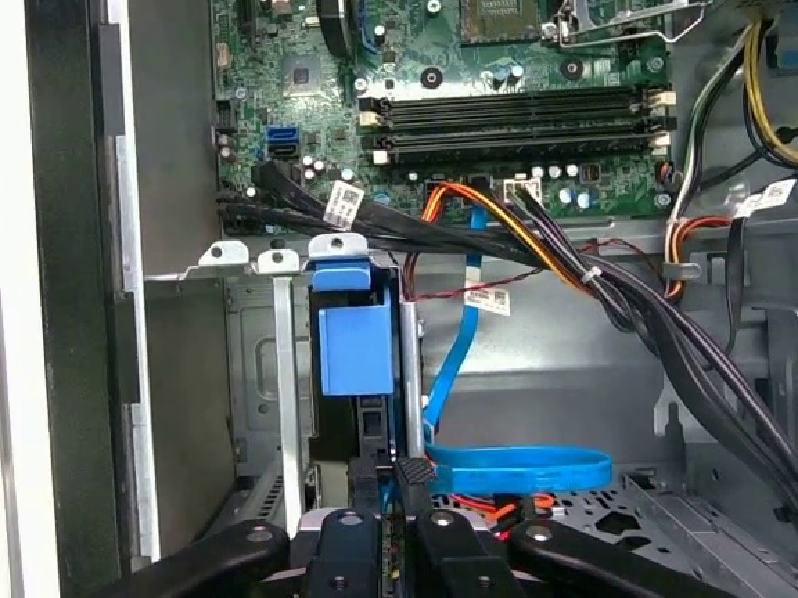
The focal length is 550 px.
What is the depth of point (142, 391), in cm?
15.6
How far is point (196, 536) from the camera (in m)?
0.230
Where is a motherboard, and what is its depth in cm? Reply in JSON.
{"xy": [389, 64], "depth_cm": 30.1}
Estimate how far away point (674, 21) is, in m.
0.283
